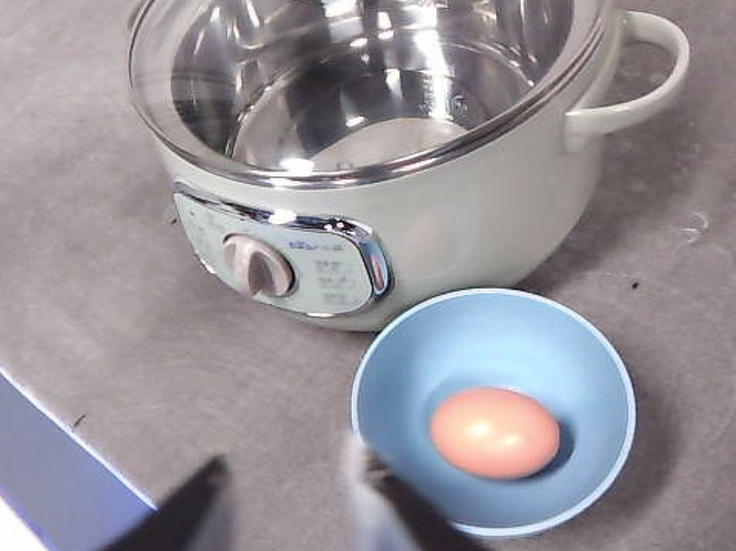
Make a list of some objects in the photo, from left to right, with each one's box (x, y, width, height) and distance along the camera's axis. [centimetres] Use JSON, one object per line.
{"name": "blue bowl", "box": [352, 289, 284, 248], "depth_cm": 34.5}
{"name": "brown egg", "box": [430, 387, 129, 92], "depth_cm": 32.3}

